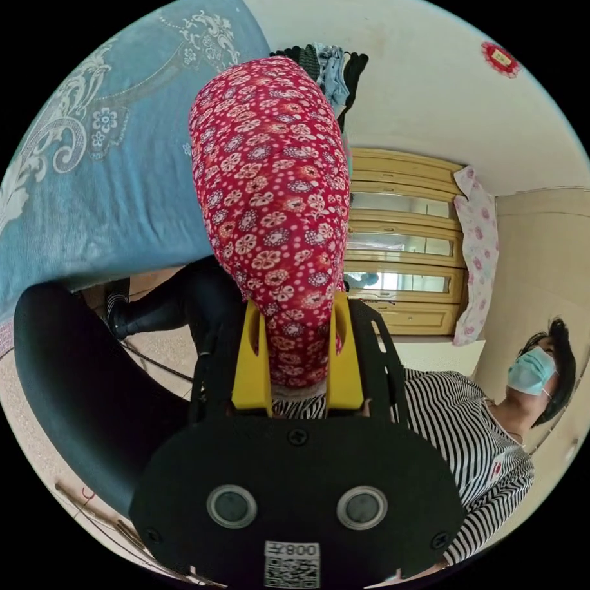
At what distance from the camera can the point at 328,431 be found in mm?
47

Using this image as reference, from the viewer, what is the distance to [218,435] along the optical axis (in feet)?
0.147

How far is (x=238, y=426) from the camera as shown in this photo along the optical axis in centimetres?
4.8

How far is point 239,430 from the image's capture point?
47mm

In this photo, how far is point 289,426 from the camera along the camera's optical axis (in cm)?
4.9

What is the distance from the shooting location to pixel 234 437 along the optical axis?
1.76 inches

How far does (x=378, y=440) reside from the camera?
42mm

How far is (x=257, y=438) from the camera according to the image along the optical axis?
0.148 ft

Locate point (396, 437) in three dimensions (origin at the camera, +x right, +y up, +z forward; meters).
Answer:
(0.033, -0.046, 0.042)

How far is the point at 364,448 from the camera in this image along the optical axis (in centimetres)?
4.1
